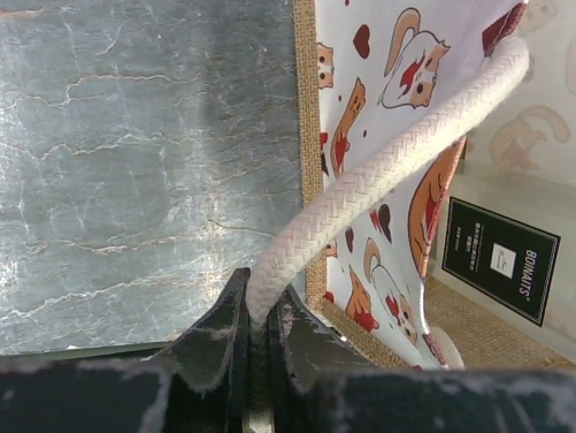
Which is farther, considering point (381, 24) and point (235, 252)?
point (235, 252)

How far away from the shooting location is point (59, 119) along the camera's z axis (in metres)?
0.219

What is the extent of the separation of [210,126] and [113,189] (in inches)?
2.51

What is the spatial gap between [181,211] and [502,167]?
204 mm

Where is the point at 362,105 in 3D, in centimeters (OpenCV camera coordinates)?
(3.4, -5.1, 20.9)

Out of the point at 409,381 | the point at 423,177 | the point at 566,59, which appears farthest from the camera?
the point at 566,59

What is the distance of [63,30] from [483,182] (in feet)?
0.824

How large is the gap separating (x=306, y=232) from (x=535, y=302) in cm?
18.4

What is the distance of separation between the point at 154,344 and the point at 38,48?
17.8 centimetres

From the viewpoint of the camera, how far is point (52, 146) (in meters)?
0.221

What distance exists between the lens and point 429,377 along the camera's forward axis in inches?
1.38

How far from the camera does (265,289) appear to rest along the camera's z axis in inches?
4.13

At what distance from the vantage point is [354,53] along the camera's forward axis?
214 mm

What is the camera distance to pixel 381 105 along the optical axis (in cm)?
19.1

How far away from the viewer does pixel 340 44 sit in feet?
0.746

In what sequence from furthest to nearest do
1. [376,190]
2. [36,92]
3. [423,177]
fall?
[36,92], [423,177], [376,190]

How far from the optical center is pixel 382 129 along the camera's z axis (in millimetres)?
187

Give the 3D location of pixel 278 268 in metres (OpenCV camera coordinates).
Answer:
(-0.002, 0.012, 0.102)

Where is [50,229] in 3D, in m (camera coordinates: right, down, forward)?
(-0.127, 0.007, 0.232)

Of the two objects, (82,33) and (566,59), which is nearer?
(82,33)

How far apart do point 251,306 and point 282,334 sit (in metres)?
0.018

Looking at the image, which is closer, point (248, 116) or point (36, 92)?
point (36, 92)

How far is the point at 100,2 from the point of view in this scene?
211 millimetres
